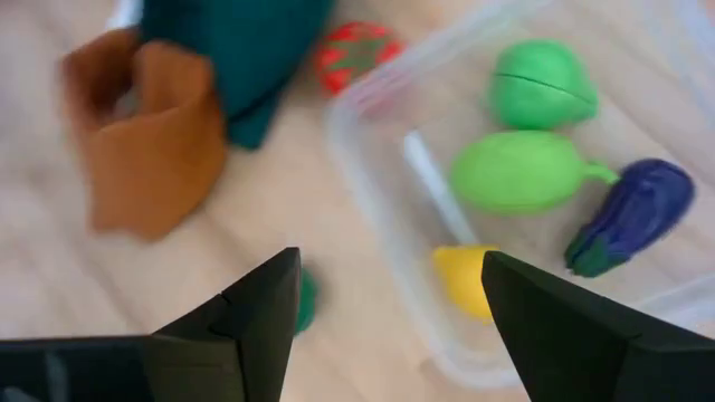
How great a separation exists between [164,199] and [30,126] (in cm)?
21.9

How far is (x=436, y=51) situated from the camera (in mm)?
194

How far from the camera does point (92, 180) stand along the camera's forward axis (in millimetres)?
277

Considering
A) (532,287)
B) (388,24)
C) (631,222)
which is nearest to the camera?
(532,287)

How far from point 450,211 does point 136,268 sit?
0.281m

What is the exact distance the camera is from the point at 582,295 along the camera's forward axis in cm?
7.8

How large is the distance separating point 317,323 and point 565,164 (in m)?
0.200

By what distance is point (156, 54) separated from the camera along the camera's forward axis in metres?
0.273

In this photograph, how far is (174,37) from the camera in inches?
11.63

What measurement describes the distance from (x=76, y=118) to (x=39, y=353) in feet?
0.820

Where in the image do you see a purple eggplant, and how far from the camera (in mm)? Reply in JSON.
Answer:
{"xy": [626, 212], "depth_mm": 190}

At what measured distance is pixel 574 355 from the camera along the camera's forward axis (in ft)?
0.234

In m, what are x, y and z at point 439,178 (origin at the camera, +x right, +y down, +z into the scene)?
(0.058, -0.019, 0.252)

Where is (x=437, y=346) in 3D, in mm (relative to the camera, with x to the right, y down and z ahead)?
(57, 99, 255)

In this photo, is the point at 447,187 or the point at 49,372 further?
the point at 447,187

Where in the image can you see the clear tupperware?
[478,109]

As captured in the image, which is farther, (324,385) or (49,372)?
(324,385)

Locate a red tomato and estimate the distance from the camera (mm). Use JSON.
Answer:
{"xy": [356, 55], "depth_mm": 221}

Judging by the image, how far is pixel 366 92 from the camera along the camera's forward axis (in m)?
0.201

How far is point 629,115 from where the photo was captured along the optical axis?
8.71 inches
